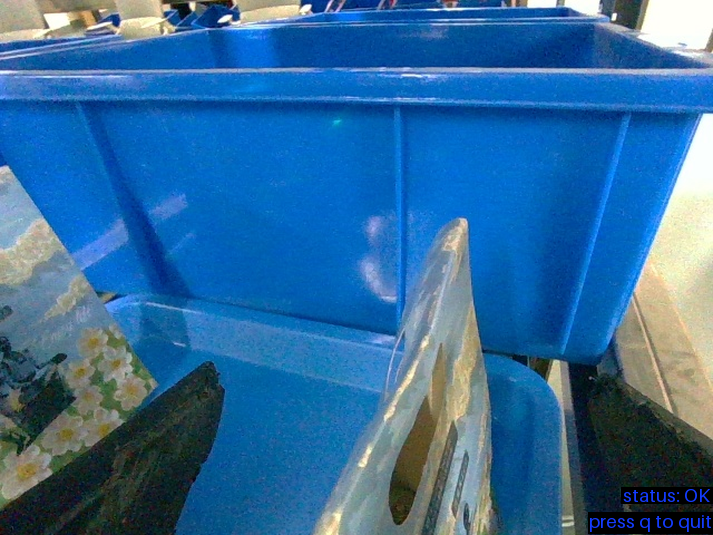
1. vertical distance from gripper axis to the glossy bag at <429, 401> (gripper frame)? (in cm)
down: 0.8 cm
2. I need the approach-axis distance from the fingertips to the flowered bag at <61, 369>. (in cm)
roughly 11.0 cm
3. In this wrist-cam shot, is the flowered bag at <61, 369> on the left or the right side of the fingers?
left
